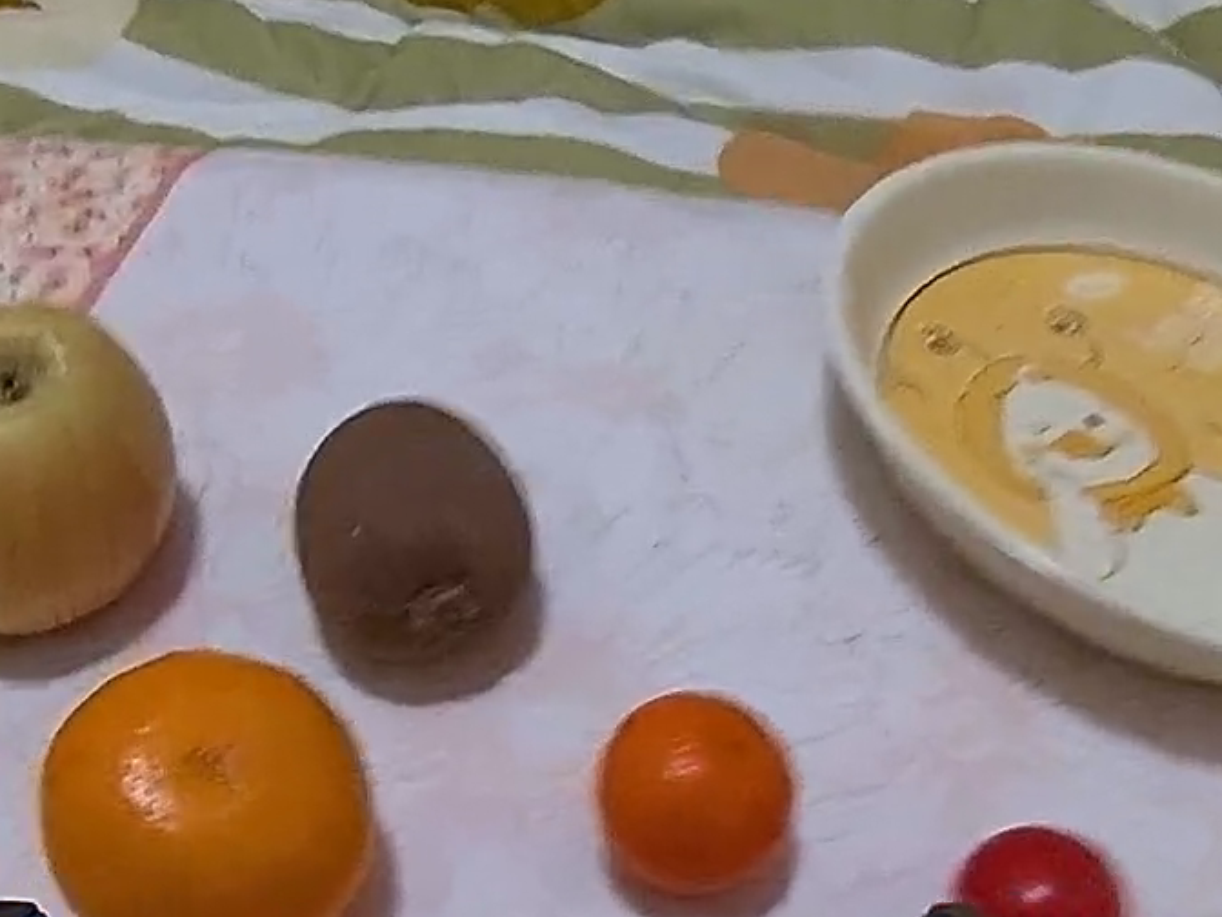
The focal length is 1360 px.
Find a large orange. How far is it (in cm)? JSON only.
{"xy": [208, 819], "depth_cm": 21.4}
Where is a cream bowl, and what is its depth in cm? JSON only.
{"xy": [1017, 193], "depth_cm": 36.2}
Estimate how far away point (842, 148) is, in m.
0.754
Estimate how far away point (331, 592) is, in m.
0.270
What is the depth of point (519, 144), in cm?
73.8
